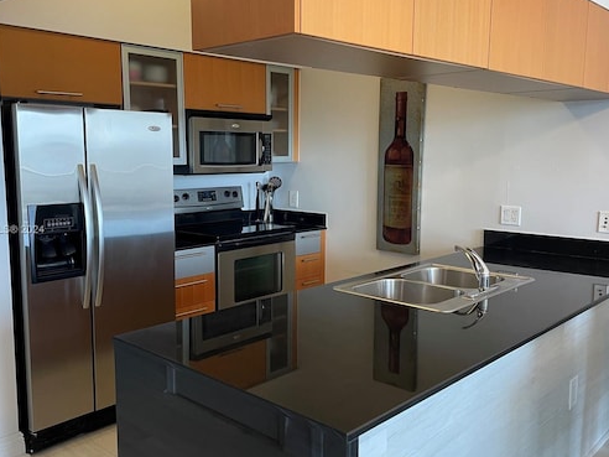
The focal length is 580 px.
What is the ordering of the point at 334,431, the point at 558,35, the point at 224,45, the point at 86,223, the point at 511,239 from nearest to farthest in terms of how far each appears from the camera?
the point at 334,431, the point at 224,45, the point at 558,35, the point at 86,223, the point at 511,239

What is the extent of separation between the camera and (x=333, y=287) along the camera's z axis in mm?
2516

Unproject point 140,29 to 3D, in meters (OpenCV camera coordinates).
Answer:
(-1.00, -1.21, 3.47)

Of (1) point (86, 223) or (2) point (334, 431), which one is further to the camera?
(1) point (86, 223)

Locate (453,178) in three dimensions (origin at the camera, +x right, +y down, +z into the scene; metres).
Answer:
(0.94, -0.31, 3.69)

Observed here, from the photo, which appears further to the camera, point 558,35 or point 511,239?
point 511,239

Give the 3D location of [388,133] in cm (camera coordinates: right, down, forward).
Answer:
(57, -65, 396)

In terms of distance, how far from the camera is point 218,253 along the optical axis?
3730 mm

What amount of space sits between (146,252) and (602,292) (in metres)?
2.22

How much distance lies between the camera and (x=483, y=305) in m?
2.25

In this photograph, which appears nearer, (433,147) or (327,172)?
(433,147)

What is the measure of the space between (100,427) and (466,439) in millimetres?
2123

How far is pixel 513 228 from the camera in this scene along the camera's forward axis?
3.48 metres

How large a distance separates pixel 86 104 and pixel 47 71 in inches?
10.8

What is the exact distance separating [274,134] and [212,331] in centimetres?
279

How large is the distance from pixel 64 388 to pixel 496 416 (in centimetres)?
209

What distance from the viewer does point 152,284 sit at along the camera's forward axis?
320 cm

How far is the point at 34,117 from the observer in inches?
103

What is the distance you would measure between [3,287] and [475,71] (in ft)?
7.40

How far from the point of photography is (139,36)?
11.3 feet

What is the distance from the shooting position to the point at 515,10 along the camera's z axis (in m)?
2.12

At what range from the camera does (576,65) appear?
253 centimetres

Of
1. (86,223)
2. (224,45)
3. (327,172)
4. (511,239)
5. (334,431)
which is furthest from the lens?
(327,172)
